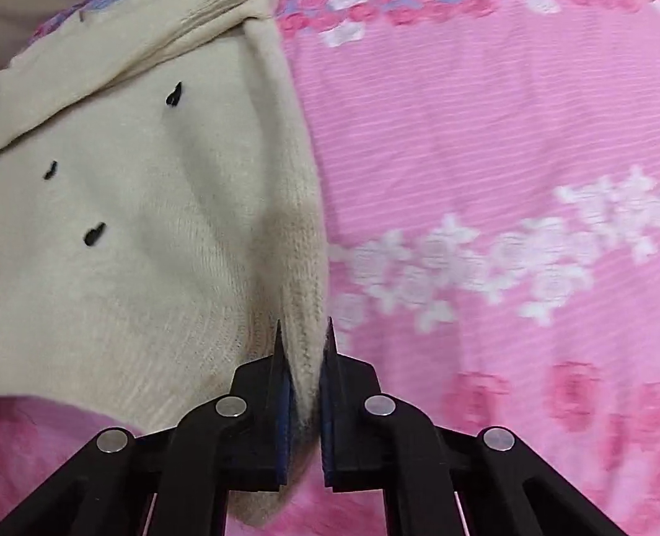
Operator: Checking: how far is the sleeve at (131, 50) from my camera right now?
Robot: around 302 millimetres
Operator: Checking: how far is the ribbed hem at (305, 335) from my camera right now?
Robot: around 102 millimetres
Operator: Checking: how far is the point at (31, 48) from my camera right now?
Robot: around 385 millimetres
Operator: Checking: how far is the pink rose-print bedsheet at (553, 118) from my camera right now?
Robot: around 201 millimetres
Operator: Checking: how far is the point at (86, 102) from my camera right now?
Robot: around 294 millimetres
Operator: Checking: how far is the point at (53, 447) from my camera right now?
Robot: around 192 millimetres
